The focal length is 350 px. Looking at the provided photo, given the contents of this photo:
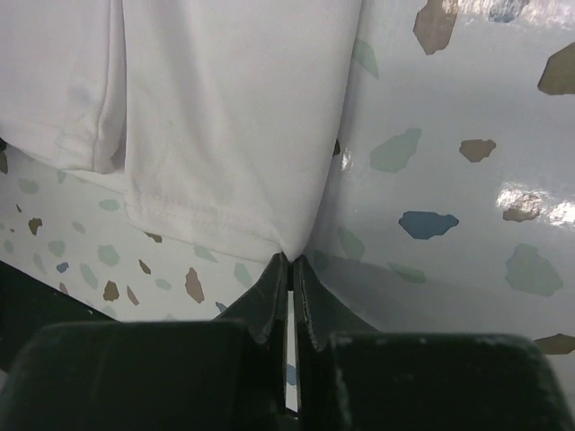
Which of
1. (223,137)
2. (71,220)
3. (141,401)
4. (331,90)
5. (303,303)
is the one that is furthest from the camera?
(71,220)

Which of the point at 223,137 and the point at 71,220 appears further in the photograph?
the point at 71,220

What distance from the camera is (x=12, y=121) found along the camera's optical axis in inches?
7.54

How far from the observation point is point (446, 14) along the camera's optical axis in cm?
10.4

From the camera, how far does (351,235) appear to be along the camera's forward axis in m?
0.141

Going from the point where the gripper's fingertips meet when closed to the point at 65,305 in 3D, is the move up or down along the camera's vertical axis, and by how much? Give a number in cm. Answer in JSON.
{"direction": "down", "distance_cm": 4.4}

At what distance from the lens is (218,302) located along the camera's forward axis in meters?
0.187

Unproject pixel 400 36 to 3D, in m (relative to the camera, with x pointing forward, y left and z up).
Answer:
(0.111, -0.033, 0.059)

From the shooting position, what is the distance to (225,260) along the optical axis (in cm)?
17.5

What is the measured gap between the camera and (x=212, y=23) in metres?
0.131

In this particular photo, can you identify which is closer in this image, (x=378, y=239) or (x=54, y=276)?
(x=378, y=239)

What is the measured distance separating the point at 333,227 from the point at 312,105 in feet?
0.159

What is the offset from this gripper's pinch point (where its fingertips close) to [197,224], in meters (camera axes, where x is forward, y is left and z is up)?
(0.011, 0.043, 0.016)

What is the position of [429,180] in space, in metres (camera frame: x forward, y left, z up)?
(0.122, -0.046, 0.014)

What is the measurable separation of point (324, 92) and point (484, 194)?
63 millimetres

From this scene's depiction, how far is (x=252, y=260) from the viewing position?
16.0cm

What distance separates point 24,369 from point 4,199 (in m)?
0.281

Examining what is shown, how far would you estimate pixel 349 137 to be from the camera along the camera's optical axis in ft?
0.422

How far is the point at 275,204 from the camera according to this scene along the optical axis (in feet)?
0.463

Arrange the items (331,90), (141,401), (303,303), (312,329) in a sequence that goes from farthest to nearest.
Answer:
(331,90)
(303,303)
(312,329)
(141,401)

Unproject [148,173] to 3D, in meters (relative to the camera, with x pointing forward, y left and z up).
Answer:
(0.161, 0.067, 0.022)

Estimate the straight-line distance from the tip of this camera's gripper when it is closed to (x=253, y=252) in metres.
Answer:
0.018

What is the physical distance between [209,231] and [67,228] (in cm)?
12.5

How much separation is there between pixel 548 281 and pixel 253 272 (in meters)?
0.117

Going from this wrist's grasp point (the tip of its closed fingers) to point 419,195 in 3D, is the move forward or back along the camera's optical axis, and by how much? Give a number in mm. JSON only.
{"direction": "back", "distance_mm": 25}

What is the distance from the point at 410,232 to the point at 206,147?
0.292ft

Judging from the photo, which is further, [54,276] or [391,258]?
[54,276]
